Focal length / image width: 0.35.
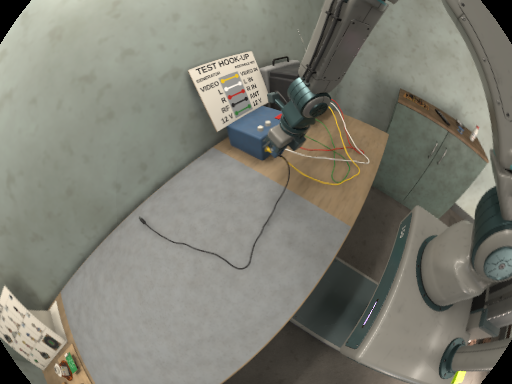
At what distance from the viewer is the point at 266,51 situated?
2.057ft

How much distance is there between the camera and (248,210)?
494 millimetres

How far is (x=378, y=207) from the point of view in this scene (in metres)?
1.295

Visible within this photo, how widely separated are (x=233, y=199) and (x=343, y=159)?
1.360 ft

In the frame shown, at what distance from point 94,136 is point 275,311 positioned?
637mm

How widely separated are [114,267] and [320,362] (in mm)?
1186

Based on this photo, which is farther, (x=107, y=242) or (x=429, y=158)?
(x=429, y=158)

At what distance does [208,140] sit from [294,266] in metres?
0.559

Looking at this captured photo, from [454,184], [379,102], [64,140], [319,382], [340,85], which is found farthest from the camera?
[340,85]

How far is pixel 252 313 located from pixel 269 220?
241mm

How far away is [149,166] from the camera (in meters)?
0.528

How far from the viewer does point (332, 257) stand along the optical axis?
15.18 inches

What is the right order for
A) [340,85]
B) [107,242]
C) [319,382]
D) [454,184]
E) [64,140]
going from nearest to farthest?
1. [64,140]
2. [107,242]
3. [319,382]
4. [454,184]
5. [340,85]

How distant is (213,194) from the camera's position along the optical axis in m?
0.542

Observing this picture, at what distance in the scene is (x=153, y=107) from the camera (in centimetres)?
43.6

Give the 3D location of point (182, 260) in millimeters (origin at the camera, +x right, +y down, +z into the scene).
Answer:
(-192, 179, 415)

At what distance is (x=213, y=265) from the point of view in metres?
0.403

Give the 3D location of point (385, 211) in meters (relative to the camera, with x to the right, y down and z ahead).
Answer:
(1.128, 0.170, 1.260)

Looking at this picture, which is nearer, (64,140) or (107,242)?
(64,140)

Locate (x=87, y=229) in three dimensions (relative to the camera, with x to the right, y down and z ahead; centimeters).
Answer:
(-57.7, 12.8, 40.5)

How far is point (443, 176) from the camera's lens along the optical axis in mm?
803

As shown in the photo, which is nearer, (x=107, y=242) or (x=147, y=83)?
(x=147, y=83)

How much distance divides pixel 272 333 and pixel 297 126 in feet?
1.463
